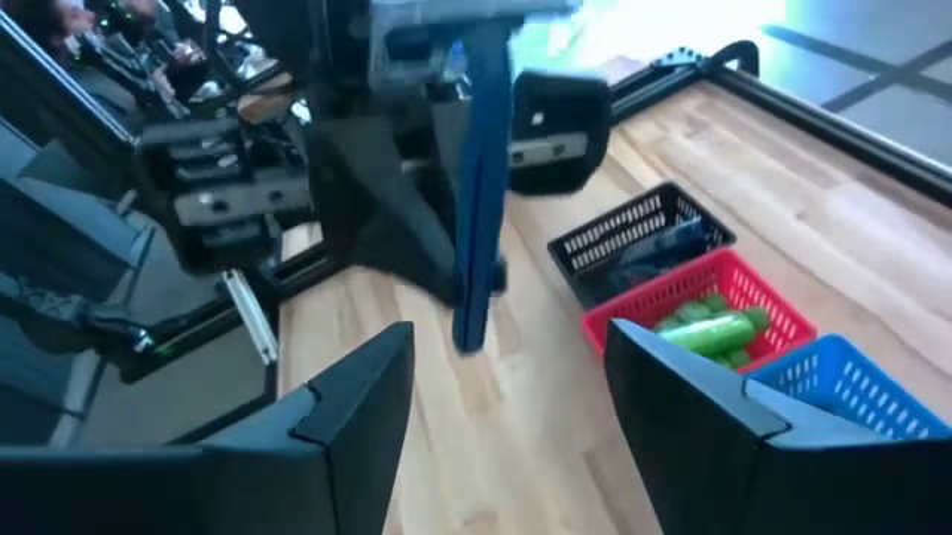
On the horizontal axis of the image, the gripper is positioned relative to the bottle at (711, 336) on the left.
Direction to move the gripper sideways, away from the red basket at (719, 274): left.
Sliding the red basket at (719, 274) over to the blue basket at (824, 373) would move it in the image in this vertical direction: down.
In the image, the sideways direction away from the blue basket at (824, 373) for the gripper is left.
